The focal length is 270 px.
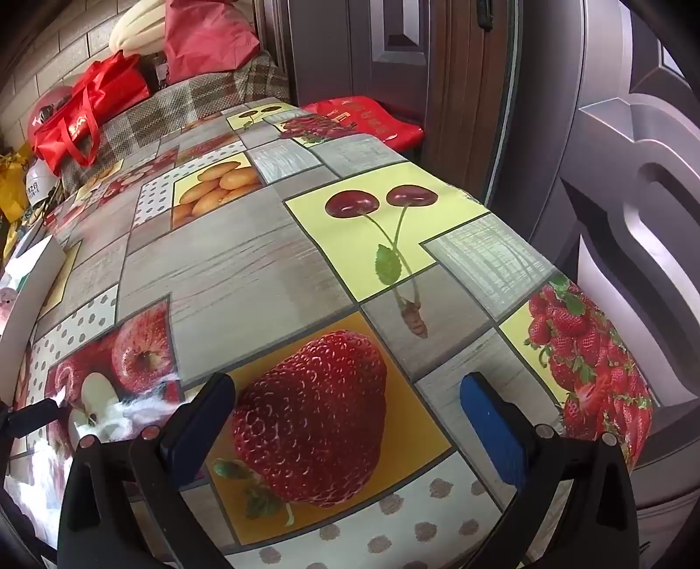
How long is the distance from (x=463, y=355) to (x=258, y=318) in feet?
0.347

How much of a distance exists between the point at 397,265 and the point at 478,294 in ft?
0.163

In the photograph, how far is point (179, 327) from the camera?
0.445 ft

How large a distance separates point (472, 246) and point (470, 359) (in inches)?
3.00

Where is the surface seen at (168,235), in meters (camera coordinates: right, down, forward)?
(-0.160, -0.055, 0.199)

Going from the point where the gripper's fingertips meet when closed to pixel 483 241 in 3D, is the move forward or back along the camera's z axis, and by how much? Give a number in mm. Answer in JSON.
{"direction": "forward", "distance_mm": 29}

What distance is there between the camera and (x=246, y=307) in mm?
142

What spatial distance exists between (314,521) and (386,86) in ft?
2.535

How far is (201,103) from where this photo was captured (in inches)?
19.28

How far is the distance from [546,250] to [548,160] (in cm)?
15.7

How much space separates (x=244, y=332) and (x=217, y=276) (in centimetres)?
5.0

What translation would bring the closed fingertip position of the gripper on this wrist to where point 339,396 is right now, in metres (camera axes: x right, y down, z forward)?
(-0.005, 0.007, -0.017)

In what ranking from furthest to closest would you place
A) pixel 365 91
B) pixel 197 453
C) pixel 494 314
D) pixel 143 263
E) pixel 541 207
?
1. pixel 365 91
2. pixel 541 207
3. pixel 143 263
4. pixel 494 314
5. pixel 197 453

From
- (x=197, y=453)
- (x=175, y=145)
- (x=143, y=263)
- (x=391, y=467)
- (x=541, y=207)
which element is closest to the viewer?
(x=197, y=453)

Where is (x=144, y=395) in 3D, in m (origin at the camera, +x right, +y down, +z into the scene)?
(-0.111, 0.054, 0.110)

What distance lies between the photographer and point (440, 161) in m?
0.350

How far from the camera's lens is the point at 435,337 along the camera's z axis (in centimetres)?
12.6

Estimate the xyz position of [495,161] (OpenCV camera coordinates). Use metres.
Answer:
(0.190, -0.172, 0.275)

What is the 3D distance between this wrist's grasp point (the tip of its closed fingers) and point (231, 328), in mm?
66

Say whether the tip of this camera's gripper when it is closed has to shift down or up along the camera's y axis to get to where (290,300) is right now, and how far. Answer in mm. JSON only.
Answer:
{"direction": "up", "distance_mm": 35}

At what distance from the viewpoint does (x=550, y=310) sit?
0.124m

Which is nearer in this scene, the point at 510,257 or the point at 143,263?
the point at 510,257

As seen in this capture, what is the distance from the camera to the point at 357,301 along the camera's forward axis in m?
0.141

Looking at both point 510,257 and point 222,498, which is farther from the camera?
point 510,257

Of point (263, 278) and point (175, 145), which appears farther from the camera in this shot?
point (175, 145)

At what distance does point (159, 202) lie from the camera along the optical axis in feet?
0.794

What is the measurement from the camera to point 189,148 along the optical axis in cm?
34.1
